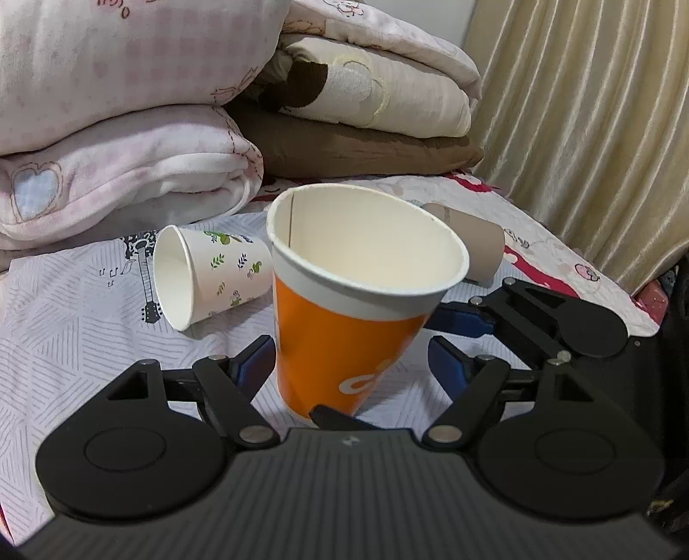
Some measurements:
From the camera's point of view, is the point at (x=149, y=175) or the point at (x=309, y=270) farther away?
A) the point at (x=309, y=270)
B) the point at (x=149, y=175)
B
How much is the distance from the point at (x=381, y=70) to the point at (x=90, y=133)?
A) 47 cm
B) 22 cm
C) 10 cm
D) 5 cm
A
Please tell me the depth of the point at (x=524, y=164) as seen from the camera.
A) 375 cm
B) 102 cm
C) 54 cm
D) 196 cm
B
